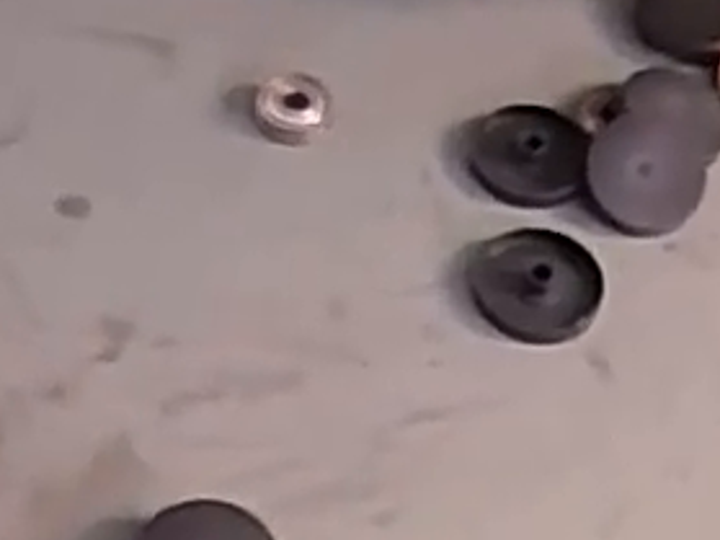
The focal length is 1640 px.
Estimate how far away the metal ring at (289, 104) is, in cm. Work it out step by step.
Opposite edges: (250, 105), (329, 105)
Actual size ≈ 2.2 cm
Size in the image = 329 - 250 = 79 px
Depth = focal length × actual size / size in the image = 1640 × 2.2 / 79 = 45.7 cm
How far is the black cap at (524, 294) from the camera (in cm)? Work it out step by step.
Opposite edges: (462, 285), (604, 285)
Actual size ≈ 3.7 cm
Size in the image = 604 - 462 = 142 px
Depth = focal length × actual size / size in the image = 1640 × 3.7 / 142 = 42.7 cm
